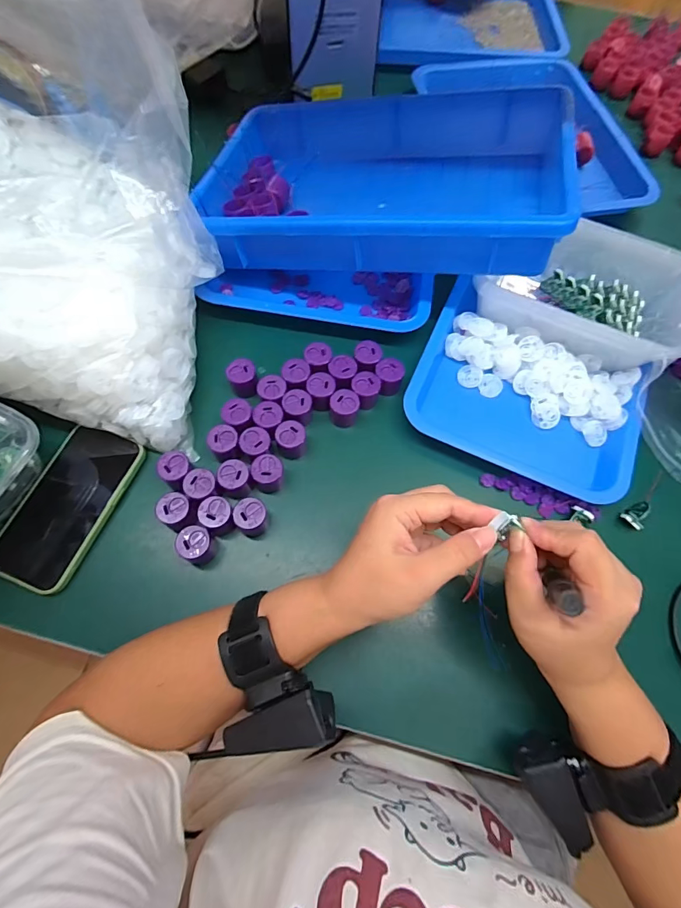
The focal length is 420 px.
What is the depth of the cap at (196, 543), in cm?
36.7
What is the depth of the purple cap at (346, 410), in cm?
42.7
